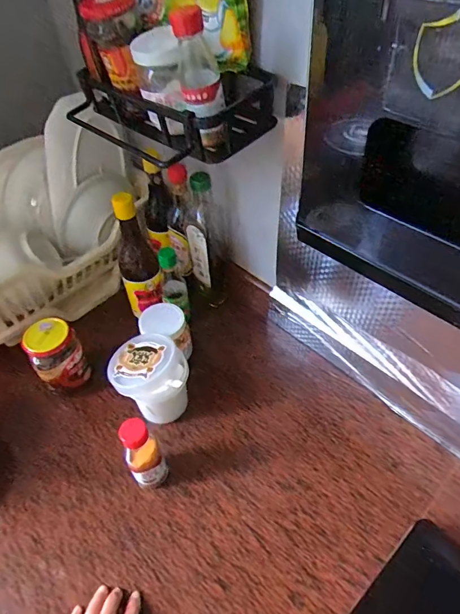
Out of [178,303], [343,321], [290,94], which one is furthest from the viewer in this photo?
[178,303]

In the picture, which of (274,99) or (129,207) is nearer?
(274,99)

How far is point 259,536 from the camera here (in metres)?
0.529

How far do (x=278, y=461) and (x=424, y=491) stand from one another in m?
0.199

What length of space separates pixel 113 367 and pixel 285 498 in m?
0.303

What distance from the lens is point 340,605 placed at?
1.560 ft

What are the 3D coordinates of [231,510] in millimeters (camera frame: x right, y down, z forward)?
(2, 275, 549)

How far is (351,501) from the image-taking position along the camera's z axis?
54.8 centimetres

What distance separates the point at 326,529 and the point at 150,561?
0.230 meters

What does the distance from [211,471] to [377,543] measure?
0.761ft

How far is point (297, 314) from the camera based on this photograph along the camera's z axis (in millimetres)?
710

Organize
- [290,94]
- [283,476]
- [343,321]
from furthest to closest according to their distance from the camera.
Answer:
1. [343,321]
2. [283,476]
3. [290,94]

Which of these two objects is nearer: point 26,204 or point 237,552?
point 237,552

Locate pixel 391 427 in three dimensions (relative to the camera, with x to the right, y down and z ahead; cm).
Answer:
(24.4, 18.3, 61.7)

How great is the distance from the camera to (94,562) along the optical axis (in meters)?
0.518

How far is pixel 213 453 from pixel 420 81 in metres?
0.508

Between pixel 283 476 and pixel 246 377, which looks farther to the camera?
pixel 246 377

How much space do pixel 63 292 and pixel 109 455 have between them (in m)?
0.317

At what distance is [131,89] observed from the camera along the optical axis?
0.509 metres

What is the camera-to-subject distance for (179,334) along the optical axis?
64.8 centimetres

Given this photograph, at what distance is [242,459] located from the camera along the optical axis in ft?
1.931

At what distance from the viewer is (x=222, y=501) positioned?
1.820 ft

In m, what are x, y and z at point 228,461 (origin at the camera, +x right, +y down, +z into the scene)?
(-0.003, 0.222, 0.586)
